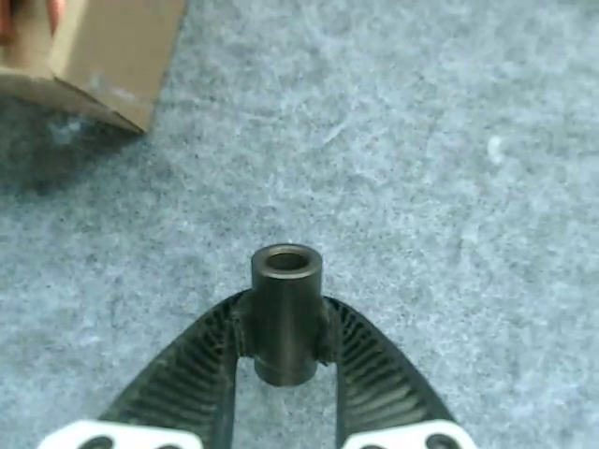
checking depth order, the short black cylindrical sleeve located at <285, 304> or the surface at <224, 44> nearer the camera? That would be the short black cylindrical sleeve located at <285, 304>.
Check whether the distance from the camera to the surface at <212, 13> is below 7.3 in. Yes.
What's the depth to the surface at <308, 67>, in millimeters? 144 mm, roughly.
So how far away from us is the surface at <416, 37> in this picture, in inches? I'd estimate 5.7 in.
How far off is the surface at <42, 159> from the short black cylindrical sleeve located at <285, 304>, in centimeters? Somewhere around 10.3 cm.
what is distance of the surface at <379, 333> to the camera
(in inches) Roughly 4.1 in from the viewpoint.
